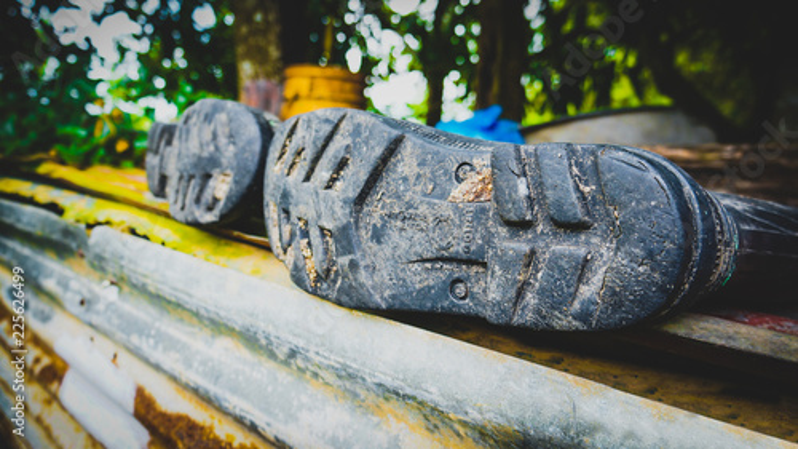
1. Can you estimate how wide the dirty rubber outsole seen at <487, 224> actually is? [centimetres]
I'd estimate 9.7 cm.
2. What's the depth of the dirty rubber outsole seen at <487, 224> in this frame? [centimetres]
Its depth is about 27.4 cm.
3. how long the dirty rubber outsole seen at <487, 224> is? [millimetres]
It's 270 mm long.
